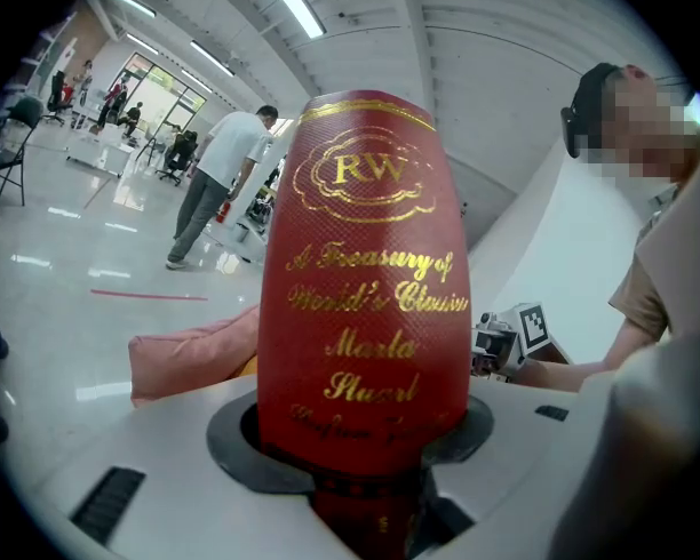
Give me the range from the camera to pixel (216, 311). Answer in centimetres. 125.1 centimetres
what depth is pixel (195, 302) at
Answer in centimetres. 114.5 centimetres
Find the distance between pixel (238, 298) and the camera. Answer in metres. 1.568 metres
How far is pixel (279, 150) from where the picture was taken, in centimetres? 264.8 centimetres
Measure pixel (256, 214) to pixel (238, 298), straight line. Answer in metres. 2.595 metres
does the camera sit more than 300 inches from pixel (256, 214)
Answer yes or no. no
